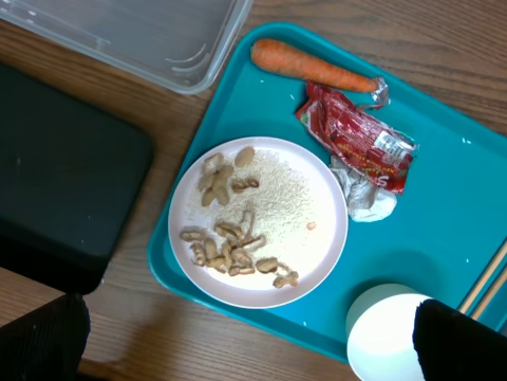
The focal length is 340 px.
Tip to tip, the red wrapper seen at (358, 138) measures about 12.3 cm.
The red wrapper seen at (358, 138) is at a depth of 34.6 cm.
